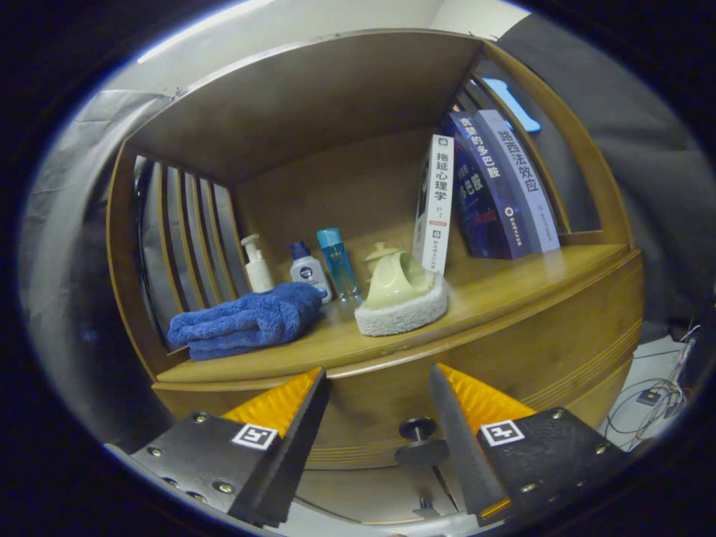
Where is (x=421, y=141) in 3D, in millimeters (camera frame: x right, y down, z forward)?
(137, -342, 482)

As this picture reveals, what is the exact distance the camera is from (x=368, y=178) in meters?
0.497

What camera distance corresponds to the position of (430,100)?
35.3 cm

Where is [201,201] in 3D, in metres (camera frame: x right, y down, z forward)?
(-0.311, -0.154, 0.392)

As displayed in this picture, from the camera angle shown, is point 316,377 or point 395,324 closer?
point 316,377

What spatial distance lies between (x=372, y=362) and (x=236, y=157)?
0.493m

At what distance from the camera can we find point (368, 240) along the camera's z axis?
0.500 metres

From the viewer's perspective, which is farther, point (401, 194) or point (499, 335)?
point (401, 194)

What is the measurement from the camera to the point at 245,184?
0.523 metres

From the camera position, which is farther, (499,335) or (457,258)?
(457,258)

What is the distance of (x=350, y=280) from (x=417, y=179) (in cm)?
28.9

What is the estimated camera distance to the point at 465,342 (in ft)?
0.440

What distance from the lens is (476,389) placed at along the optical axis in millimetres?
98

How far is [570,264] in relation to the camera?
0.526ft

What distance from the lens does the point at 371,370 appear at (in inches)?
5.47

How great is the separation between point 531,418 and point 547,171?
1.073 ft

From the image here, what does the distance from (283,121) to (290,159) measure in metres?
0.157

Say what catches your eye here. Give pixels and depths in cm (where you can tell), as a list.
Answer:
- white pump bottle (257,265): 44.3 cm
- dark round knob (418,429)
- clear blue bottle (338,262)
- folded blue towel (246,320): 21.5 cm
- white-and-blue bottle (307,271): 44.4 cm
